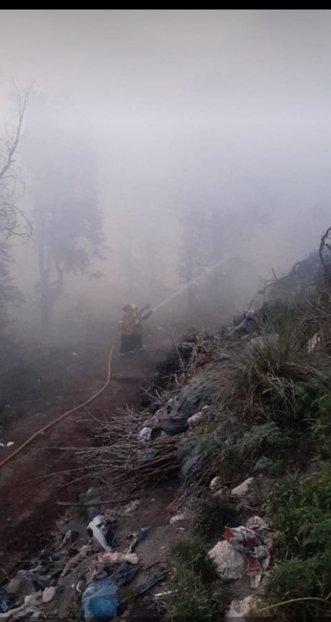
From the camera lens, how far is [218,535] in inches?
140

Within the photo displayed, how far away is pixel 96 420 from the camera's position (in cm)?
670

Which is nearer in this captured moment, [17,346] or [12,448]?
[12,448]

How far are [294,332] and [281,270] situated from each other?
2474cm

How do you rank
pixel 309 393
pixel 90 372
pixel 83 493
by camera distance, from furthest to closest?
pixel 90 372 > pixel 83 493 > pixel 309 393

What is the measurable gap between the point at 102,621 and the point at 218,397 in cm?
268

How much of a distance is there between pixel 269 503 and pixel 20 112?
14.0 metres

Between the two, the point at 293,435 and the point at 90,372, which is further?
the point at 90,372

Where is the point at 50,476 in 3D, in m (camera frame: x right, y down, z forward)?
(-1.63, 2.34, 6.38)

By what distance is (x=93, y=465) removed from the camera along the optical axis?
5.86 meters

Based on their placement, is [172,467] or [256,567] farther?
[172,467]

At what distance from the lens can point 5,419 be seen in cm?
858

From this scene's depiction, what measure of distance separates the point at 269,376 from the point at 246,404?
0.40 metres

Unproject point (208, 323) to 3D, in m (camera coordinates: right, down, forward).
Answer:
(1.78, 0.50, 18.69)

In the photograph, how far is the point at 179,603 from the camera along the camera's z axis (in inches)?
104

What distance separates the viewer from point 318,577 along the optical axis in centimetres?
246

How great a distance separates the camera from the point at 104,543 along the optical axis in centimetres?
429

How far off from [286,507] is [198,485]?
4.90ft

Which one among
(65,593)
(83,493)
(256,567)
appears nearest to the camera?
(256,567)

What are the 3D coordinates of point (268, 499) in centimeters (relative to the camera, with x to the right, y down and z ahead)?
(78, 143, 341)

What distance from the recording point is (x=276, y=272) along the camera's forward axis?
91.6 ft

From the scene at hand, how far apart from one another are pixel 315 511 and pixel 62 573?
250cm

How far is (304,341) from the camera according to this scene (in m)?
5.73
